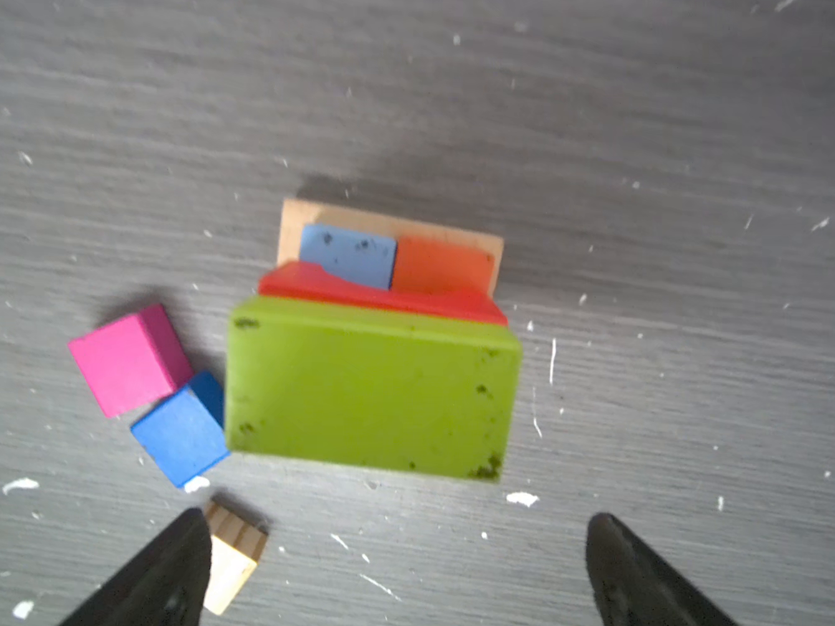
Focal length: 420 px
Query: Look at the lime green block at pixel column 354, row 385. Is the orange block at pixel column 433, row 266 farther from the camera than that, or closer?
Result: farther
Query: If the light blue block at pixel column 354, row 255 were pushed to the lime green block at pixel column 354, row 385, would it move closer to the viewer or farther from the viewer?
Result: closer
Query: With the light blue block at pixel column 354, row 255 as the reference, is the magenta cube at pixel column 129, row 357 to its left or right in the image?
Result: left
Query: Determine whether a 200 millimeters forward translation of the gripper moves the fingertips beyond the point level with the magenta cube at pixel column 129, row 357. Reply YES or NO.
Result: YES
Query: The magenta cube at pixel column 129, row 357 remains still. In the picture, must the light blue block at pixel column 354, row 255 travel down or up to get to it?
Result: down
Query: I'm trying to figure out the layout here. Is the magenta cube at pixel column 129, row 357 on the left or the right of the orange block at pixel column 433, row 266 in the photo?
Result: left
